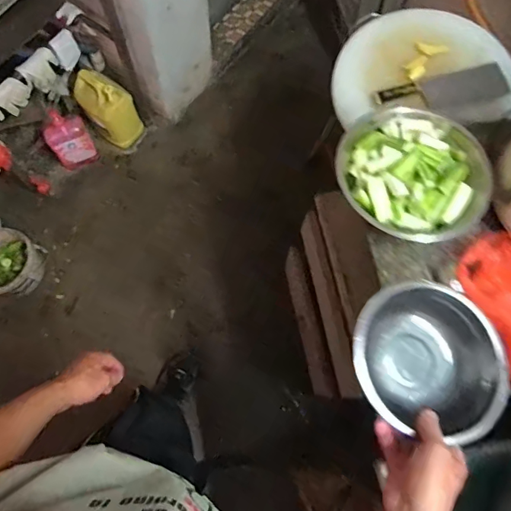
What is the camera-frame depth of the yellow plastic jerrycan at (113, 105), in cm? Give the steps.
Opposite edges: (79, 70), (138, 142)
Physical size across the view ≈ 33.2 cm
Apparent size = √((138 - 79)² + (142 - 70)²) = 93 px
Focal length ≈ 450 px
Distance = focal length × physical size / apparent size = 450 × 33.2 / 93 = 160.6 cm
